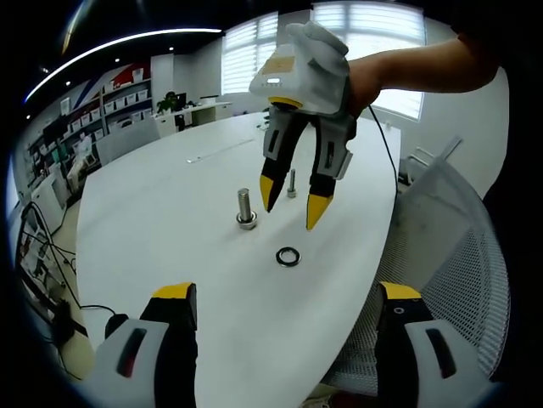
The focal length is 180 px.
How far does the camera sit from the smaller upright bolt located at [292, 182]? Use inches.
It's roughly 14.3 in from the lens.

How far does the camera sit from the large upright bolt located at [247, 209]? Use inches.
It's roughly 10.9 in from the lens.

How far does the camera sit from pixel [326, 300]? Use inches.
It's roughly 7.9 in from the lens.

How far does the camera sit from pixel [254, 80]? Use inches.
It's roughly 4.5 in from the lens.

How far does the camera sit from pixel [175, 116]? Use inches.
It's roughly 87.8 in from the lens.

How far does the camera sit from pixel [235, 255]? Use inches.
It's roughly 10.0 in from the lens.

